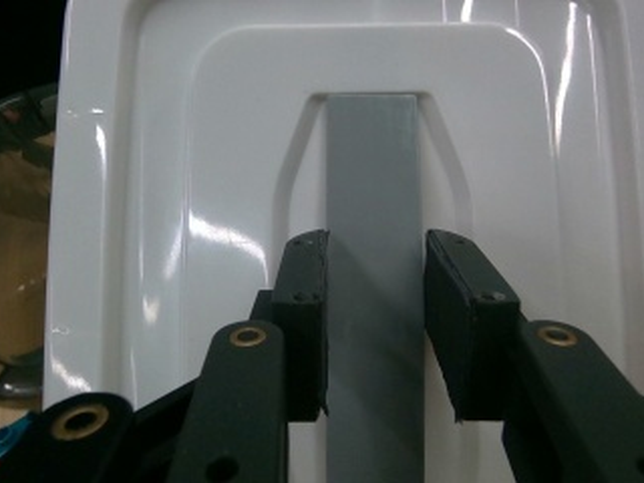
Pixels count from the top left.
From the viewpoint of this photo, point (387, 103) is 15.1 cm away.
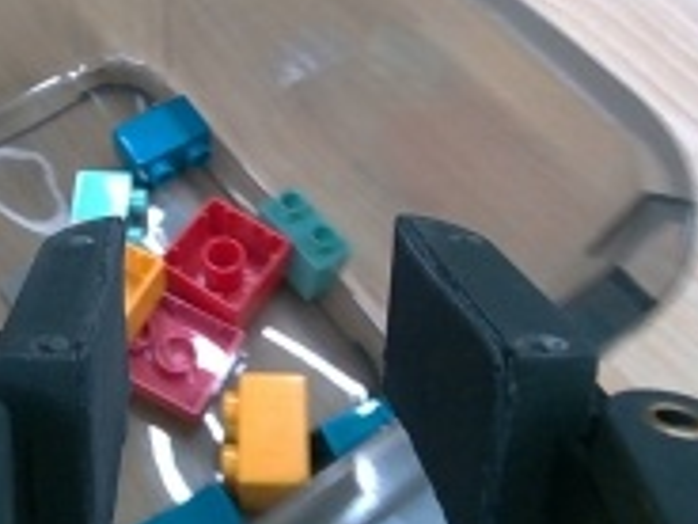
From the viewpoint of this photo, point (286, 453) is 22.9 cm away.
